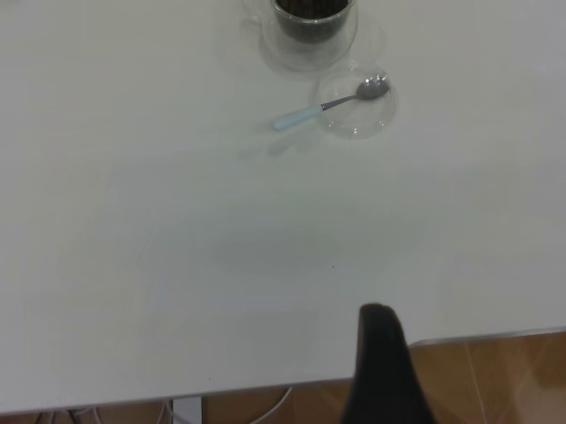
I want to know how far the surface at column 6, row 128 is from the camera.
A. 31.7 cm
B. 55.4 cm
B
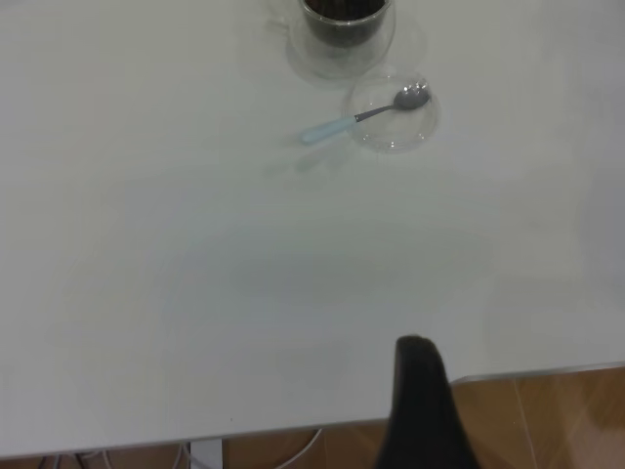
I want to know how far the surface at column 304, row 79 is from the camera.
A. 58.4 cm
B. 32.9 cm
A
